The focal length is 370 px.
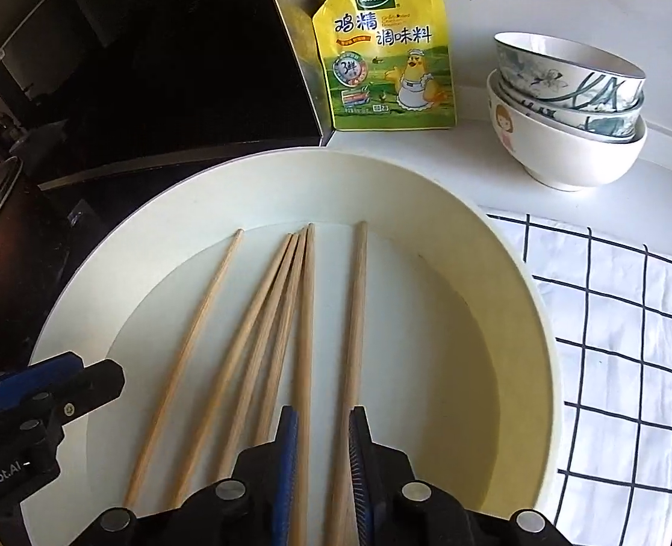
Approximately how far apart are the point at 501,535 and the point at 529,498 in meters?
0.045

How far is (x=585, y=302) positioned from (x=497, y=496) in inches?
5.60

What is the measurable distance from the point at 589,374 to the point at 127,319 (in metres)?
0.315

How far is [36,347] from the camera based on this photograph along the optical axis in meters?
0.177

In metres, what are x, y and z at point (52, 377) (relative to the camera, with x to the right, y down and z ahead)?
(-0.140, 0.045, 0.137)

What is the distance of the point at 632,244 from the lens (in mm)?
198

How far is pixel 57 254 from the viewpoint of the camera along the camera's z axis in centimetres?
24.6

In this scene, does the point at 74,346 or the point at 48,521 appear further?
the point at 74,346

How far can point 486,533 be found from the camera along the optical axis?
0.201 feet

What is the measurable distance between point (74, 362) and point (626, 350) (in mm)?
320

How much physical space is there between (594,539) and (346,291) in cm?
20.4

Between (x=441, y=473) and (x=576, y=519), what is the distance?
0.087m

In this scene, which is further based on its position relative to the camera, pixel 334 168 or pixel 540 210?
pixel 540 210

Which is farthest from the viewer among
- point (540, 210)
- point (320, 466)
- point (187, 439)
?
point (540, 210)

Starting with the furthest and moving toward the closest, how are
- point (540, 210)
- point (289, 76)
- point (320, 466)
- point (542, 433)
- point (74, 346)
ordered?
point (289, 76) > point (540, 210) > point (74, 346) > point (320, 466) > point (542, 433)

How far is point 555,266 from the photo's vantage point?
21.4 centimetres

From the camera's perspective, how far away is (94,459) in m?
0.182

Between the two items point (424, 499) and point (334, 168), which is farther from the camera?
point (334, 168)

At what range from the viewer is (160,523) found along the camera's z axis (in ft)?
0.199

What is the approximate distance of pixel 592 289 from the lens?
0.201 m

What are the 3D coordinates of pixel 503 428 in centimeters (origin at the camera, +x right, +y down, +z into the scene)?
(7.9, 6.9, 14.9)

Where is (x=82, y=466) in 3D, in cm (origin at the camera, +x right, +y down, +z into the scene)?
(-16.8, 12.0, 17.6)

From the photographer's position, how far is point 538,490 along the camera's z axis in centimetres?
8.9
